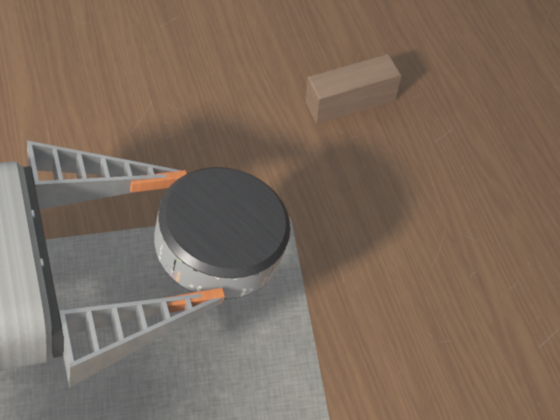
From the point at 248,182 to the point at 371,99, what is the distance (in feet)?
0.70

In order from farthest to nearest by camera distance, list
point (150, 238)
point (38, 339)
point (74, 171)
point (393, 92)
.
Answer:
point (393, 92) → point (150, 238) → point (74, 171) → point (38, 339)

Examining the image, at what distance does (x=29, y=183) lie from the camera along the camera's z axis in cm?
50.3

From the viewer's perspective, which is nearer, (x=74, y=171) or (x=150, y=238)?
(x=74, y=171)

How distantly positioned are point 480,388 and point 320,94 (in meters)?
0.27

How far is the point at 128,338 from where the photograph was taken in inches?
18.12

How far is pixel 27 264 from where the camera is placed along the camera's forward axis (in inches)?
17.75

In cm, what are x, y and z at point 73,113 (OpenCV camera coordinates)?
(-17.9, -8.4, 70.6)

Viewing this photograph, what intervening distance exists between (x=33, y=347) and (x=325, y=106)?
0.34m

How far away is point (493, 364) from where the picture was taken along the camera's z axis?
0.60m

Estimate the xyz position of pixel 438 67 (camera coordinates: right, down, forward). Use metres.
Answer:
(0.145, -0.130, 0.743)

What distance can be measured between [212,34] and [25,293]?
386 millimetres

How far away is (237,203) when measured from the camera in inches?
20.57

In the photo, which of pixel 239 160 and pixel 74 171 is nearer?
pixel 74 171

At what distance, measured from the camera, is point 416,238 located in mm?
651

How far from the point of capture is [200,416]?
57.2 cm

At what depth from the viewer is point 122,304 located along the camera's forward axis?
0.47 m
